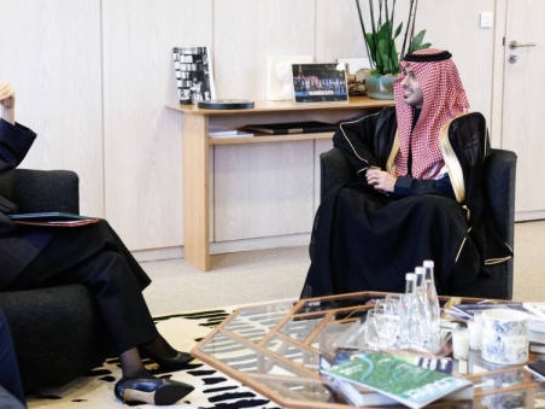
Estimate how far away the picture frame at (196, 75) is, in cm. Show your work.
Endpoints: (189, 47), (196, 103)
Physical size ≈ 30.5 cm
Size in the image = √((196 − 189)² + (103 − 47)²) = 56 px
Focal length ≈ 960 px
Distance = focal length × physical size ÷ size in the image = 960 × 30.5 ÷ 56 = 522.9 cm
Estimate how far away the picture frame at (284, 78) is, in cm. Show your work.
Endpoints: (266, 61), (313, 61)
Physical size ≈ 26.3 cm
Size in the image = 313 − 266 = 47 px
Distance = focal length × physical size ÷ size in the image = 960 × 26.3 ÷ 47 = 537.2 cm
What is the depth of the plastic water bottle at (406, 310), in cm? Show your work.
Endpoints: (408, 272), (407, 348)
Physical size ≈ 20.3 cm
Size in the image = √((408 − 407)² + (348 − 272)²) = 76 px
Distance = focal length × physical size ÷ size in the image = 960 × 20.3 ÷ 76 = 256.4 cm
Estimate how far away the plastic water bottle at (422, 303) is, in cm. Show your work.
Endpoints: (419, 266), (424, 350)
Physical size ≈ 22.5 cm
Size in the image = √((424 − 419)² + (350 − 266)²) = 84 px
Distance = focal length × physical size ÷ size in the image = 960 × 22.5 ÷ 84 = 257.1 cm
